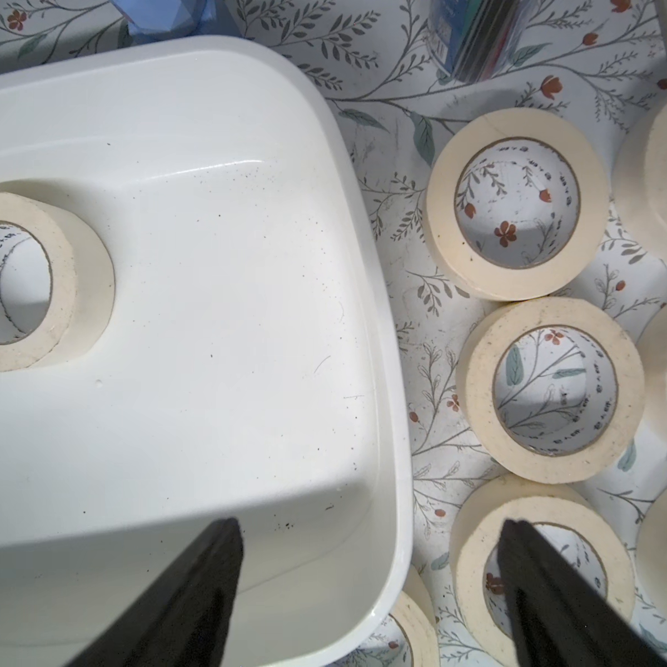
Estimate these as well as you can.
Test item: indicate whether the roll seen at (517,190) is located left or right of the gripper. right
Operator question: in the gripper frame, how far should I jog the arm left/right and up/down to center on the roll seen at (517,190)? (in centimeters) right: 10.5 cm and up: 4.8 cm
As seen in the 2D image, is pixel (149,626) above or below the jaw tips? below
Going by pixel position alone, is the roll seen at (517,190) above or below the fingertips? above
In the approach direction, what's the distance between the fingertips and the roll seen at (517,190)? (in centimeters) ~23.4 cm
